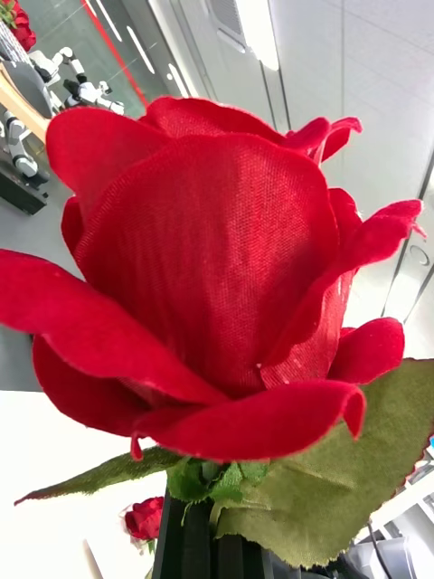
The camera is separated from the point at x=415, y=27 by 202 centimetres.
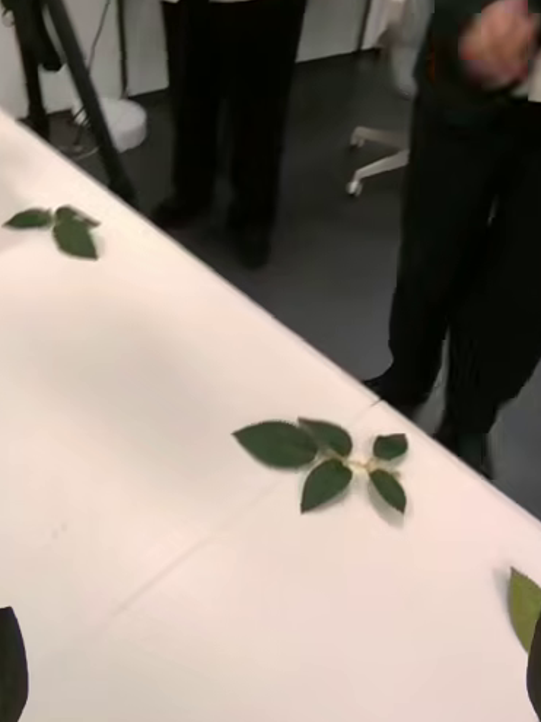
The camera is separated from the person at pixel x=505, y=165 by 94 centimetres.
